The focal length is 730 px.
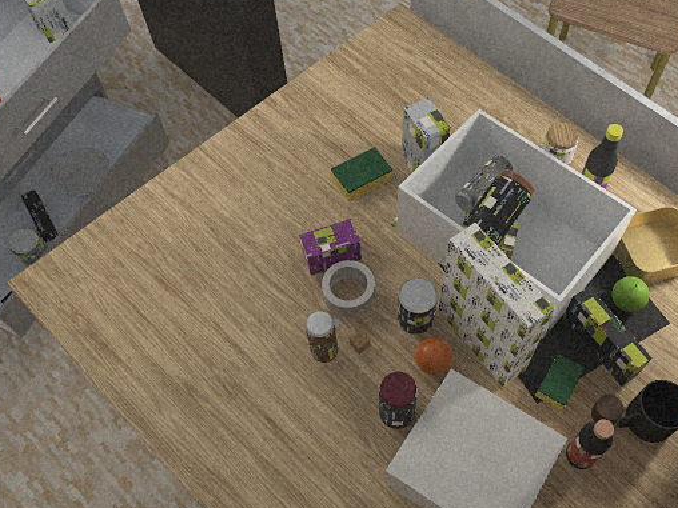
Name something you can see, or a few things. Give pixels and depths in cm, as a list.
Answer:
- jar [501,206]: 133.6 cm
- box [606,336]: 132.3 cm
- cylinder [607,408]: 130.3 cm

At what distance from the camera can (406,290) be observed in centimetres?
137.4

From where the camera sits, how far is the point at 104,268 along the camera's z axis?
156.0 cm

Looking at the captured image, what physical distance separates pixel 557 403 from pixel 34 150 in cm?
169.4

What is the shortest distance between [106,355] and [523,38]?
3.814 ft

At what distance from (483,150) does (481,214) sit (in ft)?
0.926

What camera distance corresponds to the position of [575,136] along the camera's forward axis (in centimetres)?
154.9

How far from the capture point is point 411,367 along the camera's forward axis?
1413mm

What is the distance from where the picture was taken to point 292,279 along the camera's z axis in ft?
4.997

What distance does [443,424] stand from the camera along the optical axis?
1259 millimetres

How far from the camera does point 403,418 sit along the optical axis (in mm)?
1294

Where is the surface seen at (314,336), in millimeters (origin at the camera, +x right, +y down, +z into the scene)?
(-43, 148, 1317)

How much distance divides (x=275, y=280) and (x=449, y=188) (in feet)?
1.417

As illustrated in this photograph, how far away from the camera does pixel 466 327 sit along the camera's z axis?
1.379m

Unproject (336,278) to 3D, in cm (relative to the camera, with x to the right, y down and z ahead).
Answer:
(-0.3, 4.9, 149.9)
